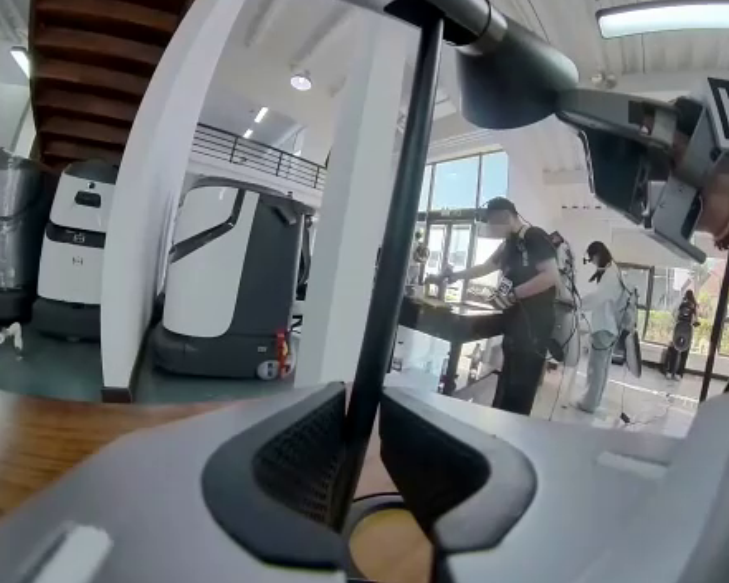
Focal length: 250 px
What's the distance from my viewpoint to the spot at column 382, row 55?

92.3cm

Work out how far the spot at column 361, row 161 is from the camera's viewpoint.

96.9cm

If I'm looking through this camera, how far away is the spot at column 138, row 308?

105.8cm

If I drew a straight line from the spot at column 138, row 308 to the spot at column 357, row 116, how long would it be?

147.0cm

Does the gap between the lens and the spot at column 505, row 71 exceed 10cm?

yes

